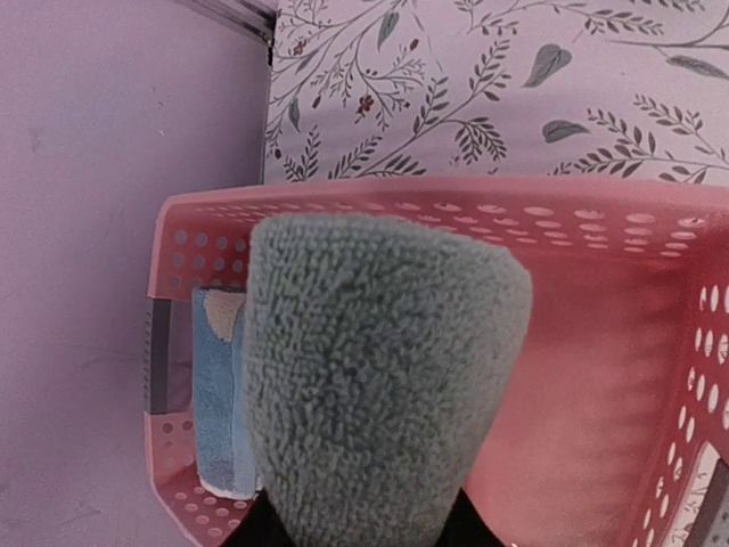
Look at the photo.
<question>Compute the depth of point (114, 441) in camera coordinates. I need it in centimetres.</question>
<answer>Roughly 23.2 centimetres.</answer>
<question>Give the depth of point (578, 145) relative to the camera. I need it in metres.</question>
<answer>Roughly 0.156 metres.</answer>
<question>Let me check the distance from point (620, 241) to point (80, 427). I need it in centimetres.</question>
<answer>Roughly 33.2 centimetres.</answer>
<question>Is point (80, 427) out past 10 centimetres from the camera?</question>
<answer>Yes.</answer>
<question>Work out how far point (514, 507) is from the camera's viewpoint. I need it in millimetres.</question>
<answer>Roughly 154 millimetres.</answer>
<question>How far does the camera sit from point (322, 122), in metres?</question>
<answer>Roughly 0.260 metres.</answer>
